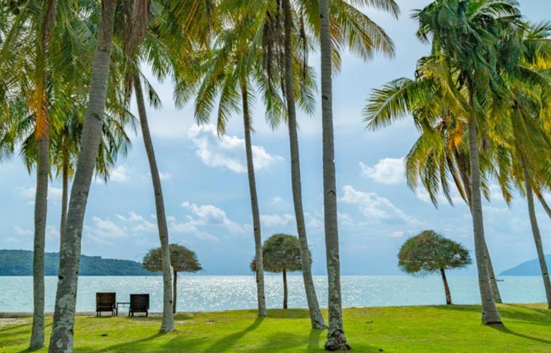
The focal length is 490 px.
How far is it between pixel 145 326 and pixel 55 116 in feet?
25.7

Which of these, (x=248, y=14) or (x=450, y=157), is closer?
(x=248, y=14)

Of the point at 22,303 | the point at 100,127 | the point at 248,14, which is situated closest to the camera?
the point at 100,127

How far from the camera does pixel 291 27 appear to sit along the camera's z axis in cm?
1615

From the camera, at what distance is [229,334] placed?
1406cm

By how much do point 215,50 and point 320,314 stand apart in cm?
1171

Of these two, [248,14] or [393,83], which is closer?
[248,14]

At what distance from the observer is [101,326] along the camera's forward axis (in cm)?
1659

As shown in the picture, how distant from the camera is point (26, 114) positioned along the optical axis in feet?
59.0

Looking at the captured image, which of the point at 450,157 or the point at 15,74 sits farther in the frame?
the point at 450,157

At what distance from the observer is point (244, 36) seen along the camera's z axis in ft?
56.4

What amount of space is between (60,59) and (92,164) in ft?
15.9

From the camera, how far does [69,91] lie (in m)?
12.0

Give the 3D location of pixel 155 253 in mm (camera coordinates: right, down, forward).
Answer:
(-6118, 3909, 24293)

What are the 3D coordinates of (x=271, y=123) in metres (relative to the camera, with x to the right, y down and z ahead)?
(-0.22, -2.49, 22.91)

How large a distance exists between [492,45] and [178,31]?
1080 cm

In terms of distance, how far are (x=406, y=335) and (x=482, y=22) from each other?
1103 cm

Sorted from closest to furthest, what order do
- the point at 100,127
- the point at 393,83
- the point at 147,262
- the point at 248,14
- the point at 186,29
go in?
the point at 100,127 → the point at 186,29 → the point at 248,14 → the point at 393,83 → the point at 147,262

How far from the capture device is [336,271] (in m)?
11.2

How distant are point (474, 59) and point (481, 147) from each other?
8915 millimetres

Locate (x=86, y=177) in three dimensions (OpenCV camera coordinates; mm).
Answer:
(-2983, 15, 7533)

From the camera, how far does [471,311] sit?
21.5 m

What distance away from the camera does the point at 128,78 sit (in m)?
15.2
